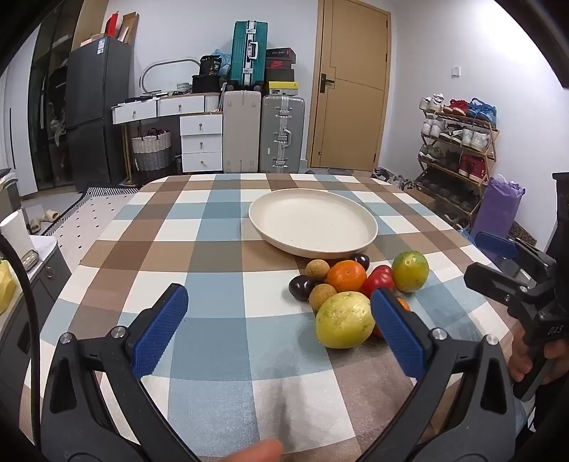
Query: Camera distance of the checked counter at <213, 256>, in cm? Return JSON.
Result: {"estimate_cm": 29.5}
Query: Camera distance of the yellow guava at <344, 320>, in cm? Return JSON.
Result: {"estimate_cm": 16.3}
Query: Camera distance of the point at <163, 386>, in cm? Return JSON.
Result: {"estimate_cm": 12.9}
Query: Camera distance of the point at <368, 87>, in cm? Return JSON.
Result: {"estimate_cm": 202.7}
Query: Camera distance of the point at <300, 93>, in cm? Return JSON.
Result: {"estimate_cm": 201.3}
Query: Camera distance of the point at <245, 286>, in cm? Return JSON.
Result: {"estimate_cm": 25.1}
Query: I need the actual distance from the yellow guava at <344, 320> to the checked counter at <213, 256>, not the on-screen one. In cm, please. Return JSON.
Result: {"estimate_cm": 19.9}
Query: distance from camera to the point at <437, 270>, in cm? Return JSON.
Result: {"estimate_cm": 28.5}
